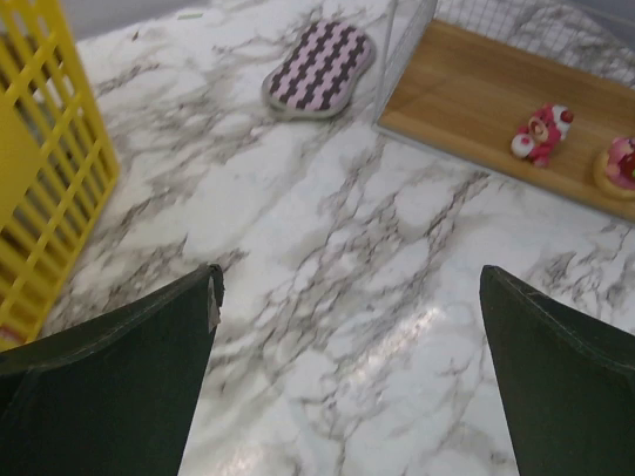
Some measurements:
Query: Estimate the toy seen at column 547, row 127's real width, not how big it looks in the image. In centimeters, please.
Result: 3.5 centimetres.
Query: What's the biggest dimension of the toy seen at column 547, row 127? In centimeters, please.
Result: 5.9 centimetres.
Query: What is the distance between the camera and the yellow basket? In centimeters, please.
Result: 32.2 centimetres.
Query: In this picture, how far from the camera is the toy seen at column 547, row 127? In centimeters, please.
Result: 43.8 centimetres.
Query: Please estimate how far the yellow basket seen at column 54, row 168 lies from the toy seen at column 547, row 127. In centimeters, please.
Result: 41.4 centimetres.
